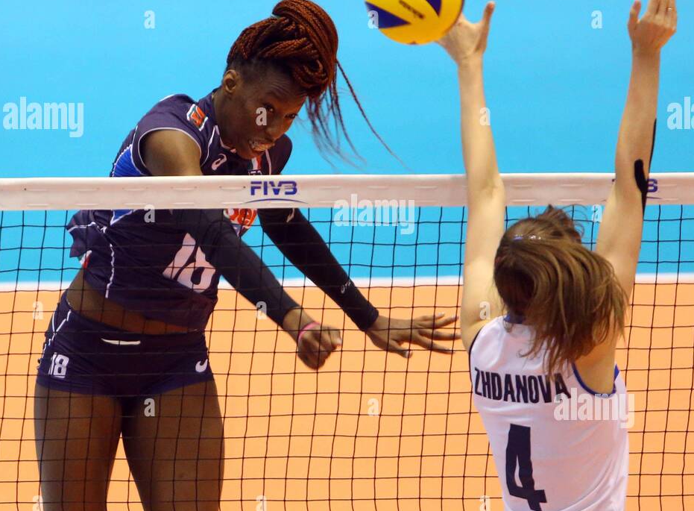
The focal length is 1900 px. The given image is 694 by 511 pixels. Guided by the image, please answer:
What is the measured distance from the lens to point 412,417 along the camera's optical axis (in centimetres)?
1083

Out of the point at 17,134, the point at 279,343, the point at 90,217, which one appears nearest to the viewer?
the point at 90,217

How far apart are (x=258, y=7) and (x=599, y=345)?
14.2 m

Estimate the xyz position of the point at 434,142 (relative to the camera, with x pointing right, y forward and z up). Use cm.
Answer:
(80, 1721, 102)

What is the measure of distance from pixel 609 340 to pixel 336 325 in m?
9.68

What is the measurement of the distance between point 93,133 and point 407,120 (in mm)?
2879

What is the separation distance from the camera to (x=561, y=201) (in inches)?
234

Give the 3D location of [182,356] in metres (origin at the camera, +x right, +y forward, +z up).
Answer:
(-0.49, 5.69, -0.30)

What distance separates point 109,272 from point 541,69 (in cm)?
1238

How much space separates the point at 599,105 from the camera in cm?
1725

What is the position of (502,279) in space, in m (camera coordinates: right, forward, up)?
(0.33, 4.07, -0.05)

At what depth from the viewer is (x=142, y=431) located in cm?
562

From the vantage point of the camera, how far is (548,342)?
3.93 metres

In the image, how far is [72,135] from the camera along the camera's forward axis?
17.5 metres

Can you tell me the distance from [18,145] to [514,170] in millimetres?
4517

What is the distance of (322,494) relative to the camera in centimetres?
925

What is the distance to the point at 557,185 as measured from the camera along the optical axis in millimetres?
5920

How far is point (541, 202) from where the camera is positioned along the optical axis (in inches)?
231

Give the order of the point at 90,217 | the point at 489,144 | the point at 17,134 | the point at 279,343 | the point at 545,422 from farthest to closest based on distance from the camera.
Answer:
the point at 17,134, the point at 279,343, the point at 90,217, the point at 489,144, the point at 545,422

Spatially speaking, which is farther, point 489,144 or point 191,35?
point 191,35

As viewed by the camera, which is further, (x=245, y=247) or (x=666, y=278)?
(x=666, y=278)

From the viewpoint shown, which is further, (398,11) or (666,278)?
(666,278)

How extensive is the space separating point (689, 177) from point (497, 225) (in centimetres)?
135
